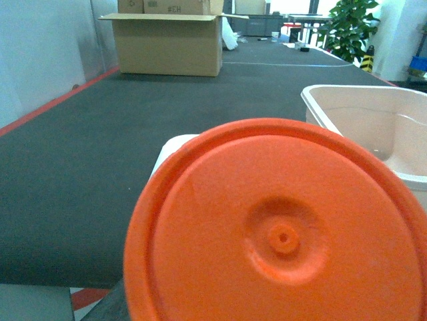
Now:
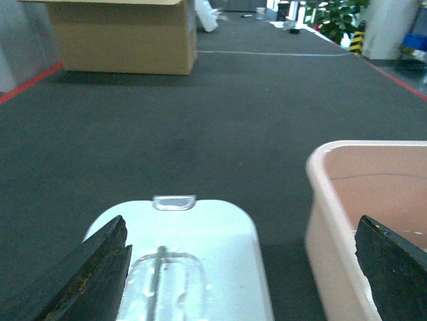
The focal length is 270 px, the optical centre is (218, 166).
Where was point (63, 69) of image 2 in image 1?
[117, 72]
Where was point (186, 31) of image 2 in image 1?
[217, 42]
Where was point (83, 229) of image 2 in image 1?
[158, 149]
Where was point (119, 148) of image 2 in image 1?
[172, 114]
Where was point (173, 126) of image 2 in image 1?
[209, 104]
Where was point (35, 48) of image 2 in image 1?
[99, 55]
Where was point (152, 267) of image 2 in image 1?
hidden
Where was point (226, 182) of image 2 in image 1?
hidden
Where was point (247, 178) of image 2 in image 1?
hidden
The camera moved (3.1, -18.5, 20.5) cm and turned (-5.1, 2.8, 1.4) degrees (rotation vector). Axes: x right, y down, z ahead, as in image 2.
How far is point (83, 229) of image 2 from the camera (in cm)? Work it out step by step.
Same point in image 1: (158, 149)
Lens distortion: small
Corrected for the turn = (158, 149) rotated by (5.1, -2.8, -1.4) degrees = (143, 126)
Parallax in y = 126 - 229 = -103 px
Pixels from centre = 126 - 166 = -40 px
Depth = (focal length · move down - pixels from centre · move ahead) / parallax = (270 · (-18.5) - (-40) · 20.5) / (-103) = (-4995 - (-820)) / (-103) = -4175 / (-103) = 40.5 cm
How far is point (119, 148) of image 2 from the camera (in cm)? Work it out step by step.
Same point in image 1: (172, 114)
Lens distortion: small
Corrected for the turn = (172, 114) rotated by (5.1, -2.8, -1.4) degrees = (156, 89)
Parallax in y = 89 - 148 = -59 px
Pixels from centre = 89 - 166 = -77 px
Depth = (focal length · move down - pixels from centre · move ahead) / parallax = (270 · (-18.5) - (-77) · 20.5) / (-59) = (-4995 - (-1578.5)) / (-59) = -3416.5 / (-59) = 57.9 cm
